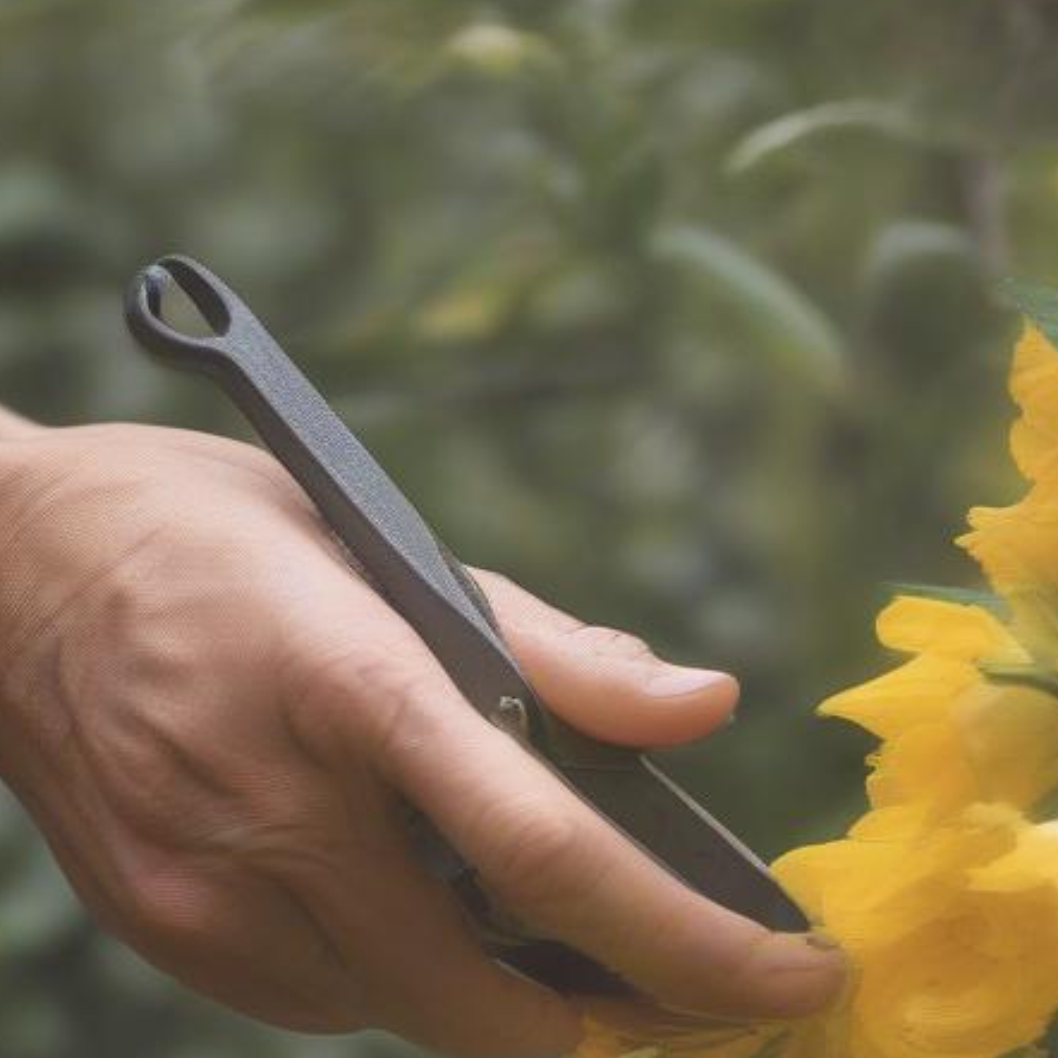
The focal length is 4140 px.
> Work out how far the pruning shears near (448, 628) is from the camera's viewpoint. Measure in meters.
approximately 0.864 meters
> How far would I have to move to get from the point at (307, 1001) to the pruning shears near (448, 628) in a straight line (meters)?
approximately 0.092 meters
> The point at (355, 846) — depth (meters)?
approximately 0.856 meters
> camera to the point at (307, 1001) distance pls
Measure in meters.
approximately 0.895 meters
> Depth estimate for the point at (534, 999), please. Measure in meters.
approximately 0.846 meters
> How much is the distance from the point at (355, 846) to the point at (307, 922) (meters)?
approximately 0.033 meters
